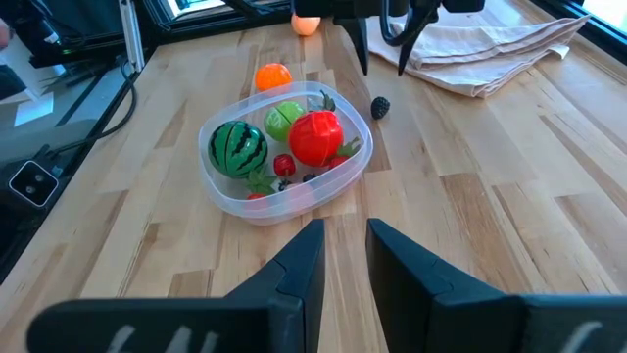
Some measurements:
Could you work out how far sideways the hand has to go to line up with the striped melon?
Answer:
Left 8.8 centimetres
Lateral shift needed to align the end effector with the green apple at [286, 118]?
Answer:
Left 4.7 centimetres
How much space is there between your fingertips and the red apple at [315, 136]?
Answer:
About 20.3 centimetres
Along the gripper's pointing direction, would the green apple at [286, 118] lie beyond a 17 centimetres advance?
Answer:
Yes
